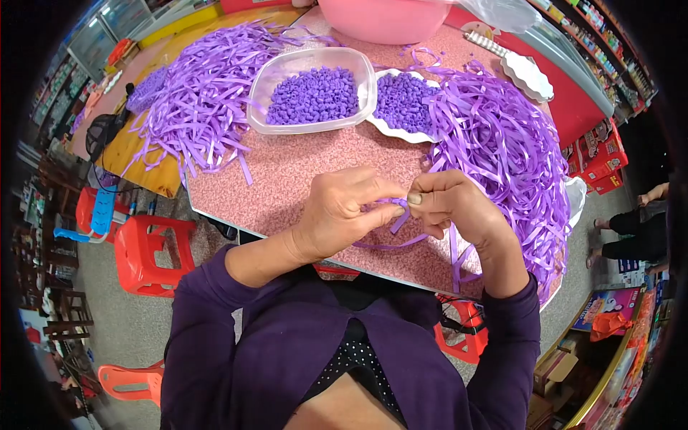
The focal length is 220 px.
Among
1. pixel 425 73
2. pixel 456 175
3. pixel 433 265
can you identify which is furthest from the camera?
pixel 425 73

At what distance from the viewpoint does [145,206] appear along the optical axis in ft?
3.185

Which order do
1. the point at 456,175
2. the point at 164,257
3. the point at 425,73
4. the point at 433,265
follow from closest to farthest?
the point at 456,175 < the point at 433,265 < the point at 425,73 < the point at 164,257

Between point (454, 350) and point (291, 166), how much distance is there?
88.8 cm

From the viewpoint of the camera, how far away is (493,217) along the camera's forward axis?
0.663ft

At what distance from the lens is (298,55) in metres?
0.390

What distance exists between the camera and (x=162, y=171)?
0.341 metres

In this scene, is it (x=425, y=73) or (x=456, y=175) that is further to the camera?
(x=425, y=73)

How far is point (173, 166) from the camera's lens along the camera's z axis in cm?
34.5

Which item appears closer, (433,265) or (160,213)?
(433,265)

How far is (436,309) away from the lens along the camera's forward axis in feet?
1.712

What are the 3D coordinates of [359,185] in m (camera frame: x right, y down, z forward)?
(0.012, -0.036, 0.210)

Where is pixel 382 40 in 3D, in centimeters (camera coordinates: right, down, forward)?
(9.1, -47.1, 41.5)

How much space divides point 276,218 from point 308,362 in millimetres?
218

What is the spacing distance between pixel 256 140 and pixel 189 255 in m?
0.850

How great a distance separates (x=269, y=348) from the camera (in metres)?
0.200

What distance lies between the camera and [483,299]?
0.280m

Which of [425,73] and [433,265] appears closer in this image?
[433,265]

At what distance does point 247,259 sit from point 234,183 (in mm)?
164

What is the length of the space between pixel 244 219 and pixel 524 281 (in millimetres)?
429

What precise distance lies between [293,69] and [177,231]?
2.916 ft

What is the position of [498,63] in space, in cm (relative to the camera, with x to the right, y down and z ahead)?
(46.0, -48.8, 41.4)

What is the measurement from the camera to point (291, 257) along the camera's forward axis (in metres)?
0.240
